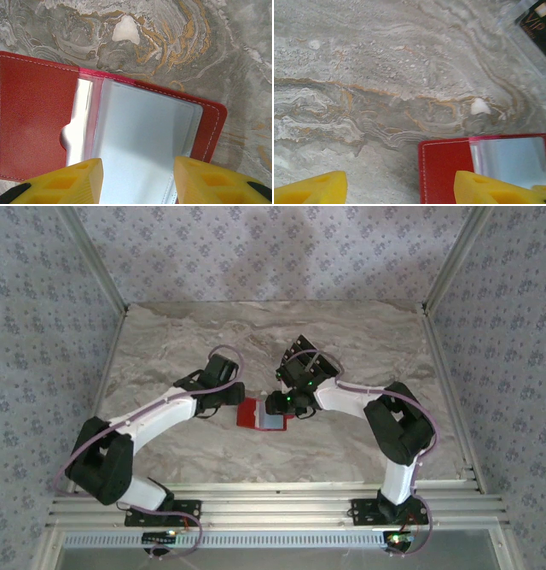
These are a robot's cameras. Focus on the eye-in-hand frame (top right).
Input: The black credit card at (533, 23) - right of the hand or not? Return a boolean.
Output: true
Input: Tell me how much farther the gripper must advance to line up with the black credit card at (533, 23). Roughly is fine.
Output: Roughly 15cm ahead of the tips.
